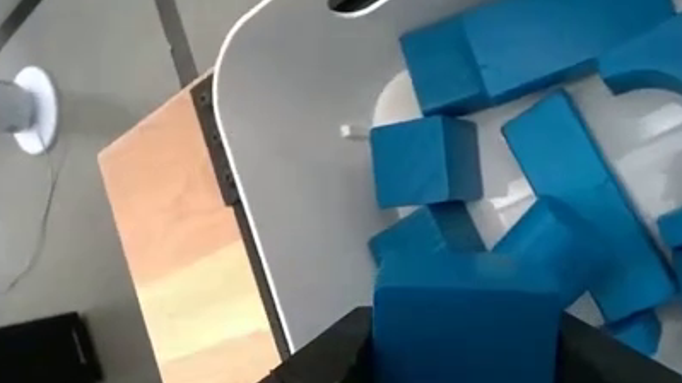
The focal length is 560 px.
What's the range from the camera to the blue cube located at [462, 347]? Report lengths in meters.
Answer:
0.087 meters.
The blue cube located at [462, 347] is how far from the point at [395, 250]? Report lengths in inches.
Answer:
4.3 inches.
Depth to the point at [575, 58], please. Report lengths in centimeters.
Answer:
16.6 centimeters.
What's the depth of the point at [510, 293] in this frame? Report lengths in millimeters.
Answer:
85 millimeters.
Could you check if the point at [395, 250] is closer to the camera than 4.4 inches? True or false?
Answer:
False.
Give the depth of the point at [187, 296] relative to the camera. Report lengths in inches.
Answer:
12.6 inches.
